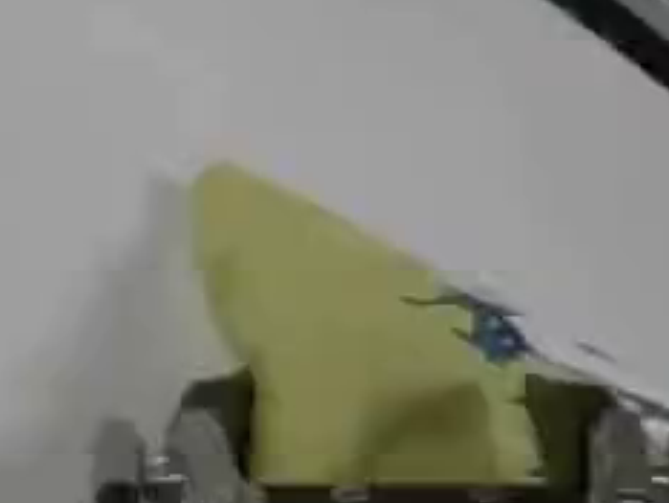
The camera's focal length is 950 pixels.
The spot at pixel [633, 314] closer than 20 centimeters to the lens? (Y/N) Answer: N
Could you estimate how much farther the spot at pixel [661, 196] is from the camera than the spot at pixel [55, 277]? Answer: 28.4 centimeters
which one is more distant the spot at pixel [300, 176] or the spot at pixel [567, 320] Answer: The spot at pixel [567, 320]
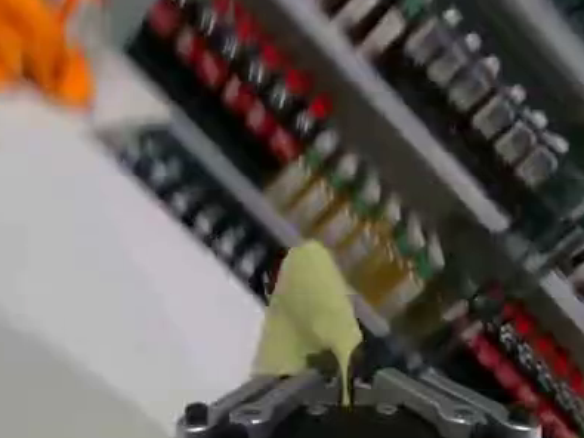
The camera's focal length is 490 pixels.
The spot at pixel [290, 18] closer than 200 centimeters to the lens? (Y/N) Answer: Y
